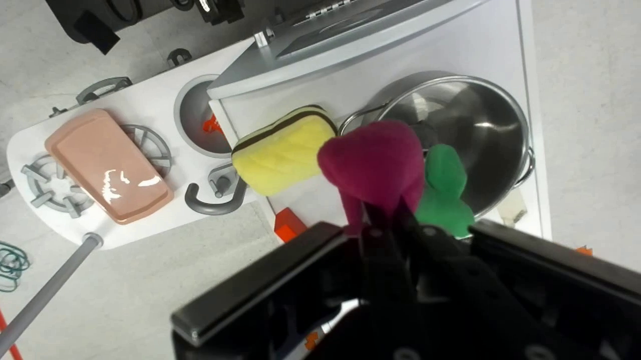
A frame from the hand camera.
- depth of the surface at 220,219 (centimeters): 135.8
- depth reading for the surface at 571,57 (centimeters): 100.5
- the surface at 614,24 z-depth (centimeters): 96.7
- the surface at 391,60 camera distance (centimeters): 28.5
